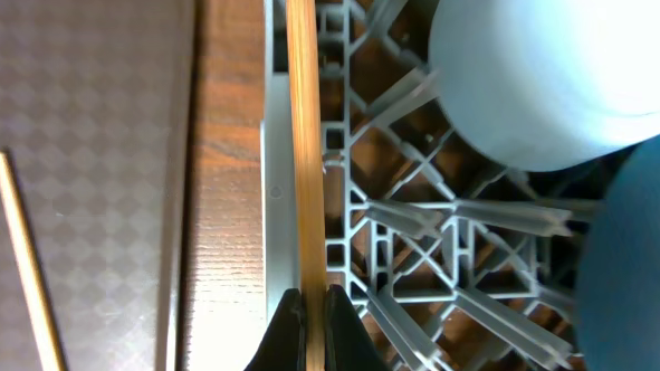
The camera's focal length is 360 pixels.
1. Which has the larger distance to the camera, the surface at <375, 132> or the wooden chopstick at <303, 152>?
the surface at <375, 132>
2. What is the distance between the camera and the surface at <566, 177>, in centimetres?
22.1 centimetres
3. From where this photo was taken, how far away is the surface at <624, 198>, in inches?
6.4 inches
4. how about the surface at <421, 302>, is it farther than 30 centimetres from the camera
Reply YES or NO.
NO
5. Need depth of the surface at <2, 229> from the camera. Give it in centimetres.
19.8 centimetres
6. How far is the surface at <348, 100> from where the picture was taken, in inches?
8.2 inches
